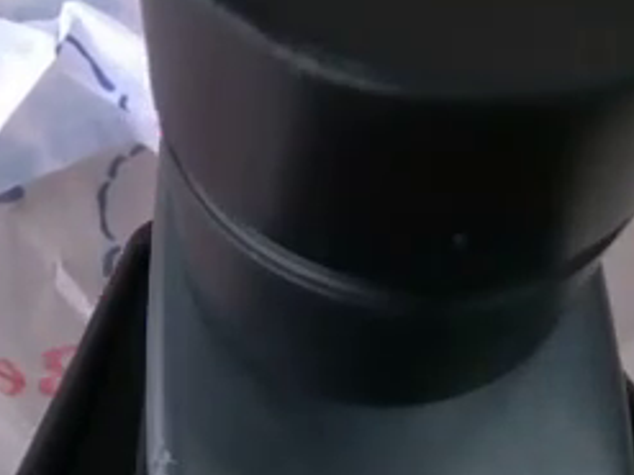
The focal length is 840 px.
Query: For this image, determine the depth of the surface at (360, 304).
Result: 5.7 cm
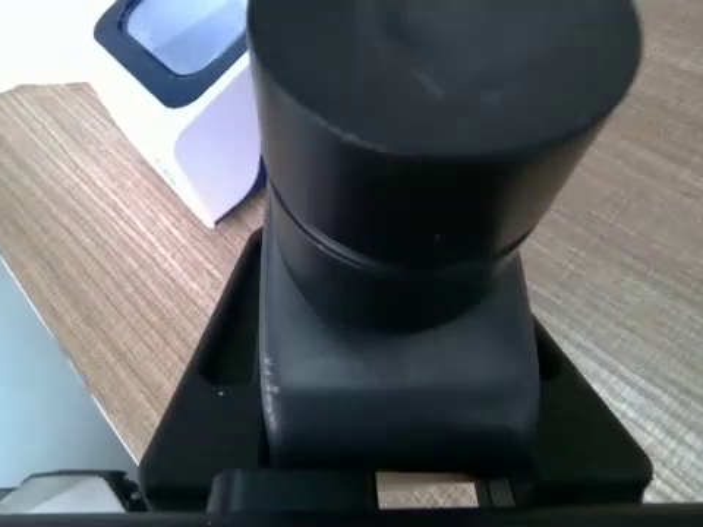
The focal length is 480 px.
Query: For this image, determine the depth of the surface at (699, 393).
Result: 14.6 cm
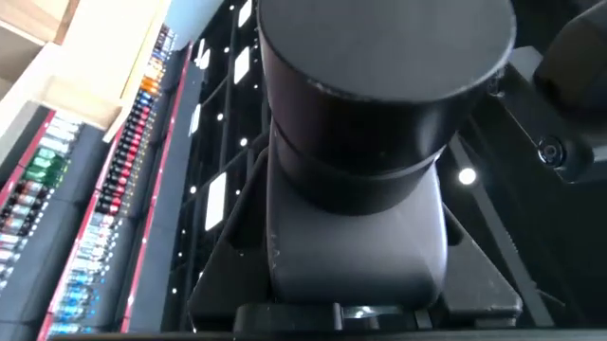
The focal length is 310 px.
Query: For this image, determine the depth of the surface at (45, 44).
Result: 60.6 cm
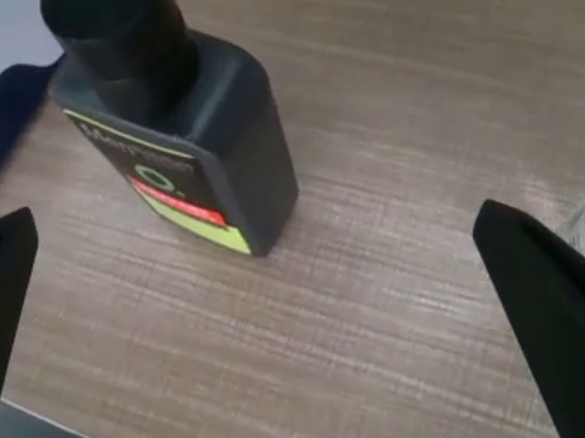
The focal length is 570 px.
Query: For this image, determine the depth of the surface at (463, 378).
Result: 22.2 cm
